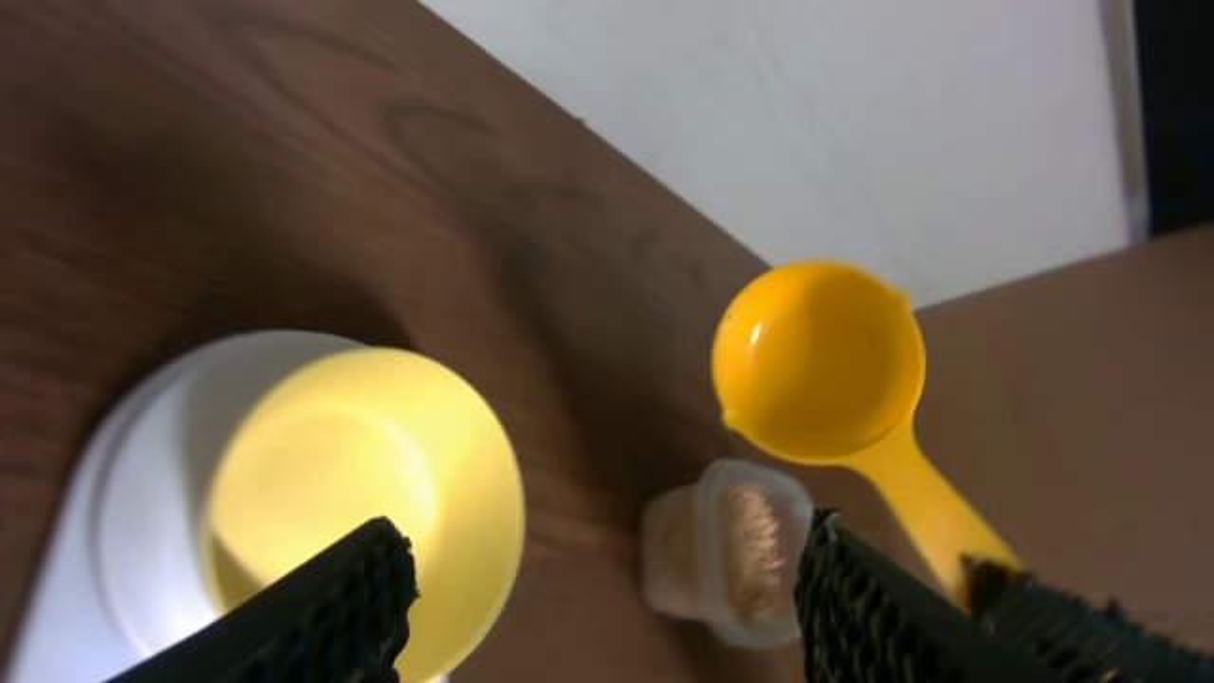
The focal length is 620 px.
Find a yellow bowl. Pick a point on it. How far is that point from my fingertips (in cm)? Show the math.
Where the fingertips would meet: at (606, 560), depth ≈ 9.5 cm
Yellow bowl: at (372, 439), depth ≈ 25.7 cm
Forward = object depth − fingertip depth = 25.7 − 9.5 = 16.2 cm
Right of the fingertips ≈ -9.9 cm
Down from the fingertips ≈ 0.7 cm
Distance = √(forward² + right² + down²) = √(16.2² + (-9.9)² + 0.7²) = 19.0 cm
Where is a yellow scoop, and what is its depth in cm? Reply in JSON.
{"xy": [820, 359], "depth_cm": 20.7}
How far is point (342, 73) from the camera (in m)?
0.35
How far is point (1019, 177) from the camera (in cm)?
63.7
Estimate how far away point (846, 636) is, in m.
0.08
